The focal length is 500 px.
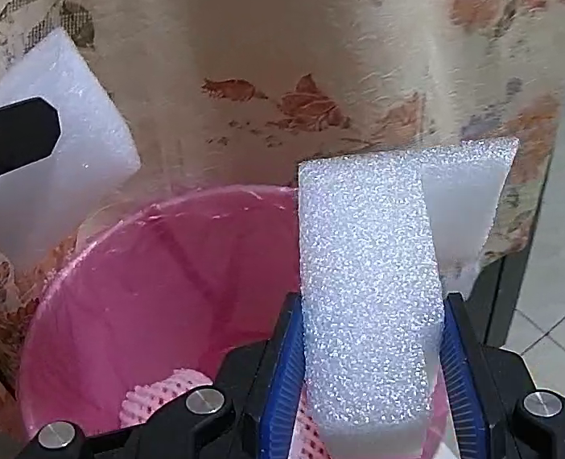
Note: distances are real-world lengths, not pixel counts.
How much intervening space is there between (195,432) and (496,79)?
0.426m

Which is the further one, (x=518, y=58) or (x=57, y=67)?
(x=518, y=58)

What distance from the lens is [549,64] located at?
1.415 ft

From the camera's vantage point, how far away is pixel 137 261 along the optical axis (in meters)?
0.346

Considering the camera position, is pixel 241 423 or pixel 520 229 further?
pixel 520 229

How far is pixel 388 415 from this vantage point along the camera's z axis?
0.101 m

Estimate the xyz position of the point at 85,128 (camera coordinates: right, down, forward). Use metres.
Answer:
(-0.067, -0.032, 0.155)

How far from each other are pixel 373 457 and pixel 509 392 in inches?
2.18

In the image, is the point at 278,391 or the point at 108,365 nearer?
the point at 278,391

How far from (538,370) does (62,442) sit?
100.1 cm

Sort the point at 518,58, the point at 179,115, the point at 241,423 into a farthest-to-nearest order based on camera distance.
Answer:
the point at 518,58 → the point at 179,115 → the point at 241,423

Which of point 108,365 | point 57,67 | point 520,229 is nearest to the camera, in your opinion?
point 57,67

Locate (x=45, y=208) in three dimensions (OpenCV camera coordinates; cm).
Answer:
(-8.4, -0.6, 16.0)

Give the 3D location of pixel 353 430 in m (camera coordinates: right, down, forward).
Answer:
(0.014, 0.045, 0.103)

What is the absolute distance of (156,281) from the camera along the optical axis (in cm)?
36.5

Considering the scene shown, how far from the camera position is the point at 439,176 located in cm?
13.7

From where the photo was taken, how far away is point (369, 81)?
0.301 metres

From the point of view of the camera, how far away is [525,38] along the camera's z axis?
0.397m

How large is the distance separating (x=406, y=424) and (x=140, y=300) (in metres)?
0.292

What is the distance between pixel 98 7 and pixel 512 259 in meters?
0.644

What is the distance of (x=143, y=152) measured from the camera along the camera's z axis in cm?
31.9

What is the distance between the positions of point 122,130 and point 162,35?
137 millimetres

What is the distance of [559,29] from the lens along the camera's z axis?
1.338 ft
